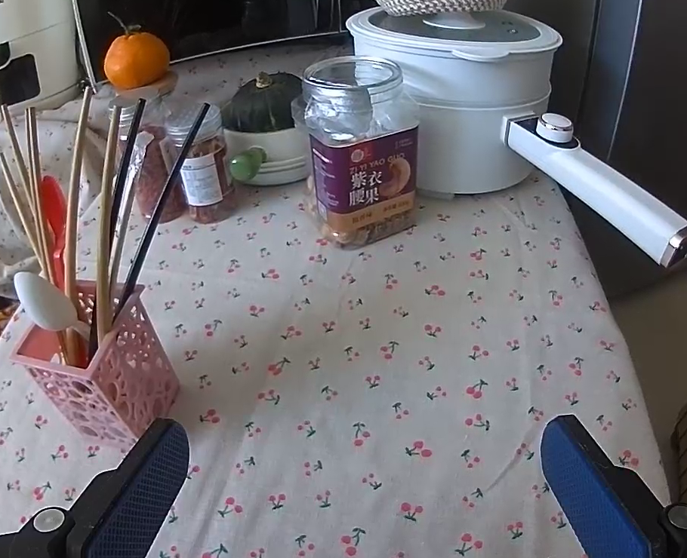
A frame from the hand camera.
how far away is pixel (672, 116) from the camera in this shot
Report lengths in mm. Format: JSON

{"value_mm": 484}

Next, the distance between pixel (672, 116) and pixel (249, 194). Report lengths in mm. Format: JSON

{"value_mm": 563}

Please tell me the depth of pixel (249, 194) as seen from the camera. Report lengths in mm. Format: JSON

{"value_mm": 525}

